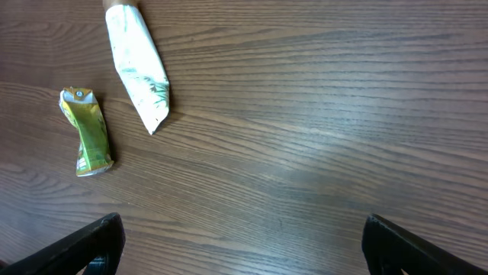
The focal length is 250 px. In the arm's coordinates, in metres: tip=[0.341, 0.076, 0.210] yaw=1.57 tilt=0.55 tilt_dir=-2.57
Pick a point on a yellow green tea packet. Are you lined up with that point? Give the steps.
Yellow green tea packet: pixel (78, 104)
Going straight down, the gripper lands at: (299, 169)
Error right in the picture ≈ -0.327 m
Error up in the picture ≈ 0.090 m
Picture right, in the arm's axes = (cos(yaw), sin(yaw)) = (cos(1.57), sin(1.57)) = (0.001, 1.000)
Picture up, in the arm's axes = (-sin(yaw), cos(yaw)) = (-1.000, 0.001)
Move = error right × picture right + error up × picture up = -0.327 × (0.001, 1.000) + 0.090 × (-1.000, 0.001) = (-0.090, -0.327) m
Goal = tip + move = (0.341, 0.076) + (-0.090, -0.327) = (0.251, -0.251) m
Distance to move = √((-0.090)² + (-0.327)²) = 0.339 m
Lined up (within 0.02 m)? 0.339 ≥ 0.02, so no
